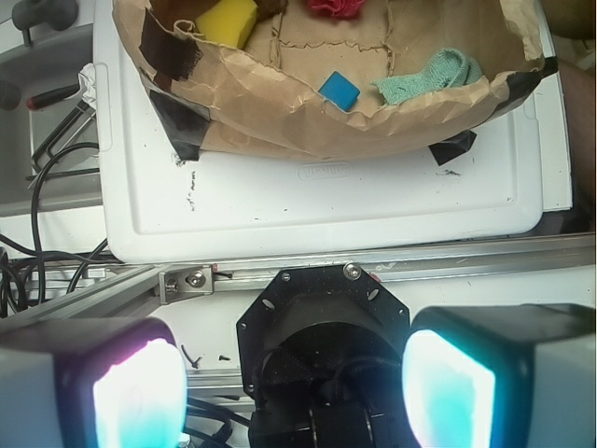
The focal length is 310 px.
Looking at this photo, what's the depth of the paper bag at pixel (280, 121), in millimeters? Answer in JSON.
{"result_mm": 157}
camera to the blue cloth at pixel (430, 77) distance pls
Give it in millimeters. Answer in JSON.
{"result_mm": 270}
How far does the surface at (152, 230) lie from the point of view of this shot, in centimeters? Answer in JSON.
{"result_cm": 29.4}
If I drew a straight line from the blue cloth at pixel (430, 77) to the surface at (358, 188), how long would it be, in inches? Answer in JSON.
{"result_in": 4.7}
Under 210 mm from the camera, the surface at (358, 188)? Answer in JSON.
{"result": false}
